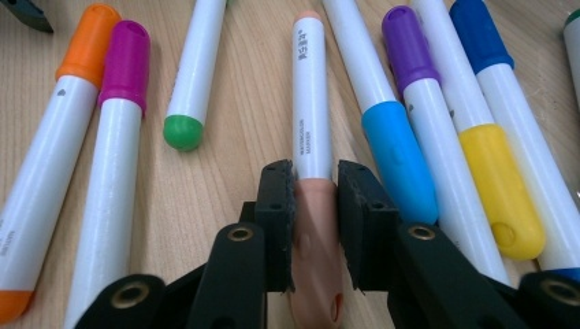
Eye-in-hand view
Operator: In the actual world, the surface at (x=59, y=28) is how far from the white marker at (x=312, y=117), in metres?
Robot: 0.149 metres
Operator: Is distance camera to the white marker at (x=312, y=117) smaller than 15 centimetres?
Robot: yes
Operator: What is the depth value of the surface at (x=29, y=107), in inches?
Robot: 5.2 inches
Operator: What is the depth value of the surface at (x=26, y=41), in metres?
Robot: 0.149 metres
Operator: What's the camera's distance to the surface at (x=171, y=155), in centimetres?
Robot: 12.1 centimetres
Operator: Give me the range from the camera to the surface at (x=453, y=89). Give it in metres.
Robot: 0.120 metres
